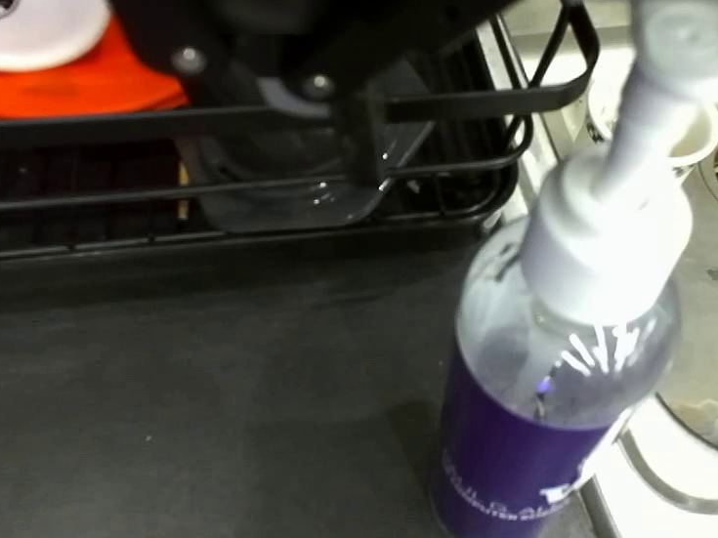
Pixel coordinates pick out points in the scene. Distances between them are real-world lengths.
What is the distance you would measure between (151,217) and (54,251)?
45 mm

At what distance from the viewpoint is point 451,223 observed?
337mm

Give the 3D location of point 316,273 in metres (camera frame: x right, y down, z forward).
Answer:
(-0.020, 0.002, 0.351)

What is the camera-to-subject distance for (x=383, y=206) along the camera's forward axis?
34.2cm

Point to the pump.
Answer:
(604, 246)

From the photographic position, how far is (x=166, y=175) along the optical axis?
36.4 centimetres

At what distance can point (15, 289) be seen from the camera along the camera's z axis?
35.0cm

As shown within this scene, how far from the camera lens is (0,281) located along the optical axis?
349 millimetres

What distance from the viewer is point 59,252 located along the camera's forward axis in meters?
0.340

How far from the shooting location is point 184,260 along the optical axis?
352 millimetres

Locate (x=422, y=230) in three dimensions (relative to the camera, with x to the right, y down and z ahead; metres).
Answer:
(0.031, -0.018, 0.341)

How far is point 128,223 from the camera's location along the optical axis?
1.166 ft

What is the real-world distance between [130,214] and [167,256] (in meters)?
0.030
